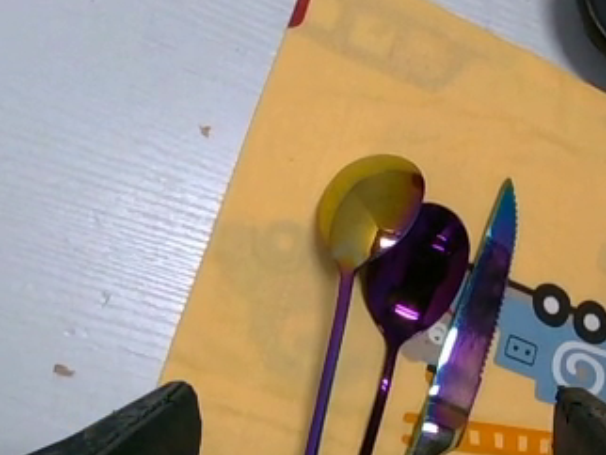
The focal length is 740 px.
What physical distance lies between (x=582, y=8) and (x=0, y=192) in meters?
0.25

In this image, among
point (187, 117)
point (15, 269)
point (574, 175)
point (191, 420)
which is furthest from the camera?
point (574, 175)

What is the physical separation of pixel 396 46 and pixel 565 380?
0.16 m

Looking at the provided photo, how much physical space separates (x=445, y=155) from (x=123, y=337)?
0.491 feet

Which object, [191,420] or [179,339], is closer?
[191,420]

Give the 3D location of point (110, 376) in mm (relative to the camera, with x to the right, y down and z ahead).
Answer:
(-69, 54, 271)

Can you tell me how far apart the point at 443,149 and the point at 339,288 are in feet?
0.26

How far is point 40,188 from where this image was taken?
283 mm

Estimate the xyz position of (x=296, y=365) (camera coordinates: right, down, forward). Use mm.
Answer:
(-2, 53, 283)

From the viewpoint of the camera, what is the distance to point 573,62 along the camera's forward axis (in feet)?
1.11

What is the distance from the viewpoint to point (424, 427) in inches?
11.21

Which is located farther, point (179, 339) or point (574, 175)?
point (574, 175)

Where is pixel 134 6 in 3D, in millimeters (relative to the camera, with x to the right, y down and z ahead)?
(-63, -84, 306)

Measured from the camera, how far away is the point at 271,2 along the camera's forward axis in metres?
0.32

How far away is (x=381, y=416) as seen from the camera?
283 mm

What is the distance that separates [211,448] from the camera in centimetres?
27.0

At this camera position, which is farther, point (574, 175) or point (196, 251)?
point (574, 175)

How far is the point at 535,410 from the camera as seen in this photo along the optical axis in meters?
0.30

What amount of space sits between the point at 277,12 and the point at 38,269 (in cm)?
13.8

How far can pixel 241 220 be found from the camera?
29.3 cm

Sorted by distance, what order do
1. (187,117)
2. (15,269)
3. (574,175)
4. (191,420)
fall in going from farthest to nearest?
1. (574,175)
2. (187,117)
3. (15,269)
4. (191,420)

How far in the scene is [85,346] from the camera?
27.2cm

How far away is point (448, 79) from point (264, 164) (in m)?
0.09
